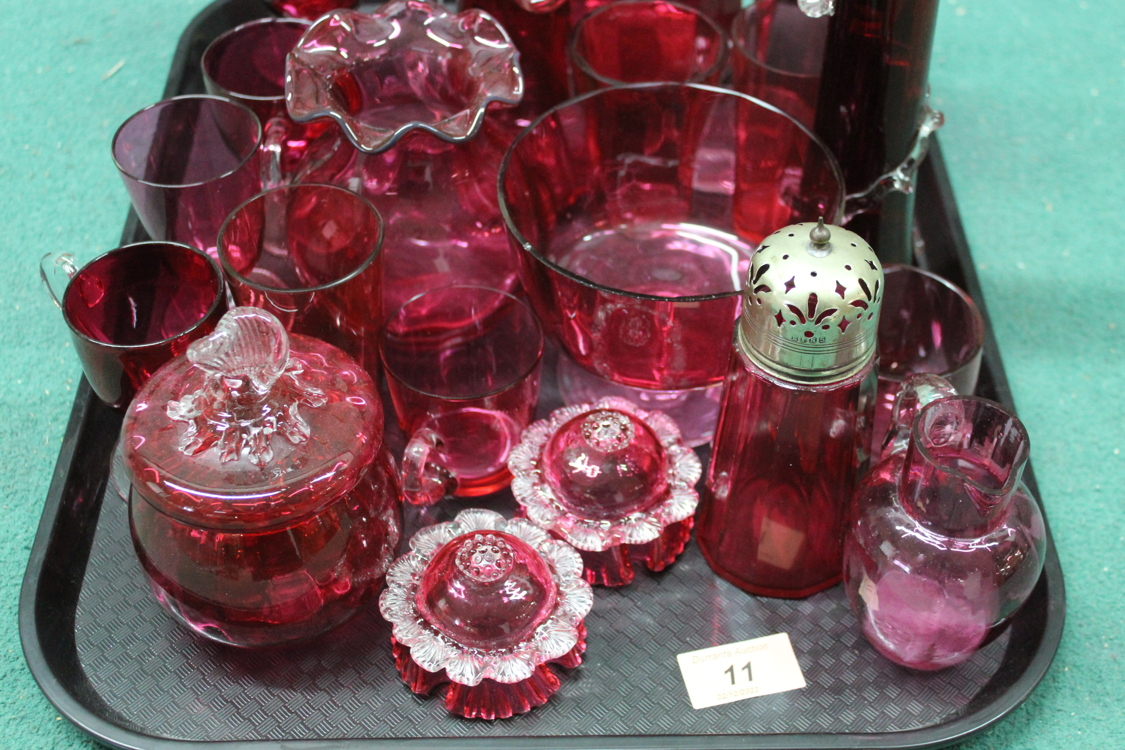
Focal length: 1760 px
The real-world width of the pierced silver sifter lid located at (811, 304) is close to 5.4 centimeters.
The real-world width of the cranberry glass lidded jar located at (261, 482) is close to 11.1 centimeters.
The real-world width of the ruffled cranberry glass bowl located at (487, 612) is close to 8.5 centimeters.
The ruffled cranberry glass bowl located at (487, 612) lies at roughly 74.0 centimeters from the camera.
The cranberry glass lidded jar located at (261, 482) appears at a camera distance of 70.5 centimeters.
